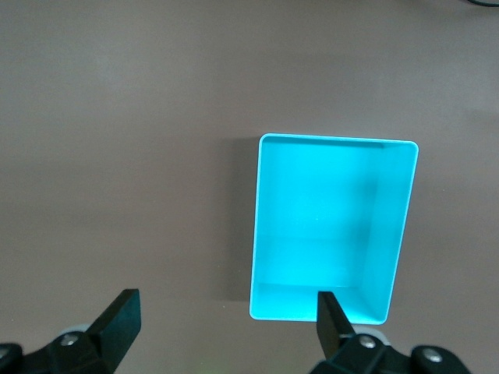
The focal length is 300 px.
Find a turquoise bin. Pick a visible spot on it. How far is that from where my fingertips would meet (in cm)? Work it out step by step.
Where the fingertips would meet: pixel (231, 298), depth ≈ 16.4 cm
Turquoise bin: pixel (333, 195), depth ≈ 57.1 cm
Ahead = object depth − fingertip depth = 57.1 − 16.4 = 40.7 cm
Right of the fingertips ≈ 16.6 cm
Down from the fingertips ≈ -4.7 cm
Straight-line distance = √(ahead² + right² + down²) = √(40.7² + 16.6² + (-4.7)²) = 44.2 cm
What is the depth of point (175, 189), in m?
0.571
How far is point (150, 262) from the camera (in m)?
0.605
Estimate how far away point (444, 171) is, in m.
0.559
